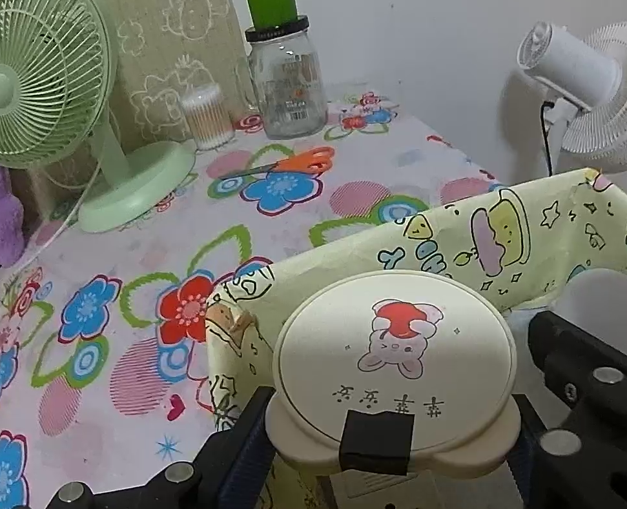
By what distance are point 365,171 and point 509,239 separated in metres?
0.23

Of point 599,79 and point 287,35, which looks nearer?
point 287,35

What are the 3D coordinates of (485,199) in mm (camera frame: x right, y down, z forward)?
(73, -25, 160)

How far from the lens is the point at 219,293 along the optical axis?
0.15m

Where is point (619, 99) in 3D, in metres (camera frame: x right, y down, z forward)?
(0.449, -0.257, 0.442)

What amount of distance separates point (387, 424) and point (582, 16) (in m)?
0.87

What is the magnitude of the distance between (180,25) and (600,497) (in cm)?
60.0

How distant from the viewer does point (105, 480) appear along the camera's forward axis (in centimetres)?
20.2

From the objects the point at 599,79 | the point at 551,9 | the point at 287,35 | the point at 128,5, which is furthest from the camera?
the point at 551,9

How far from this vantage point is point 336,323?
0.12m

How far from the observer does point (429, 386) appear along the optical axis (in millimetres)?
99

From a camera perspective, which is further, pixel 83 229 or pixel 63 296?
pixel 83 229

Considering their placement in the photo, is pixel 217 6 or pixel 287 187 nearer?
pixel 287 187

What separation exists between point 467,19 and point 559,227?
0.55 metres

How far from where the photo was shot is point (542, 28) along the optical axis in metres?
0.46

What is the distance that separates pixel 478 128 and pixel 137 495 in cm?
77.7

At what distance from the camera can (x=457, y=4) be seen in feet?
1.74

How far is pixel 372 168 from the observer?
0.38 m

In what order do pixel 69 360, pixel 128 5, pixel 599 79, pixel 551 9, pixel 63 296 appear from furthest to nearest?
pixel 551 9 > pixel 599 79 > pixel 128 5 > pixel 63 296 > pixel 69 360

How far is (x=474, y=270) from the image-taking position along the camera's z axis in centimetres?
17.5

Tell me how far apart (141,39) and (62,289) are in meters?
0.34

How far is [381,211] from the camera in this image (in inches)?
12.83

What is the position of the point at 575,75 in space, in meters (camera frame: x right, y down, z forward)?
(0.375, -0.287, 0.460)
